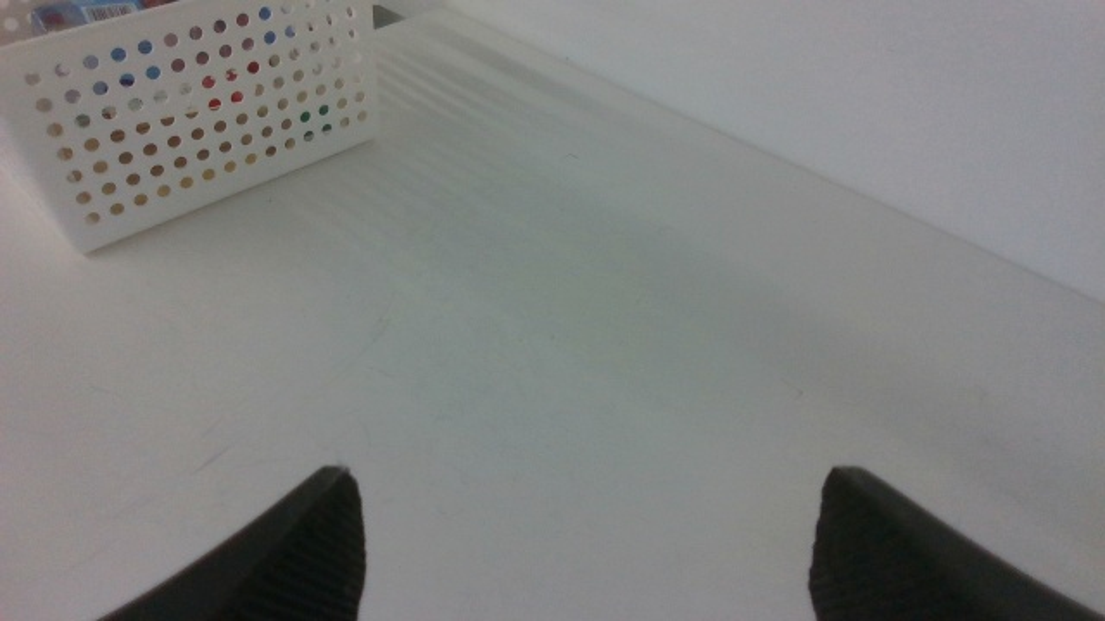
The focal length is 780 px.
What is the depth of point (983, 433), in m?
0.435
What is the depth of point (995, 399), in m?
0.454
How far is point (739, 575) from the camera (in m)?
0.372
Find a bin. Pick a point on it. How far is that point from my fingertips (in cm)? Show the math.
Where the fingertips would meet: at (596, 516), depth ≈ 11.9 cm
Bin: at (192, 121), depth ≈ 51.9 cm
Forward = object depth - fingertip depth = 51.9 - 11.9 = 40.0 cm
Right of the fingertips ≈ -24.5 cm
Down from the fingertips ≈ -15.6 cm
Distance = sqrt(forward^2 + right^2 + down^2) = sqrt(40.0^2 + (-24.5)^2 + (-15.6)^2) = 49.4 cm
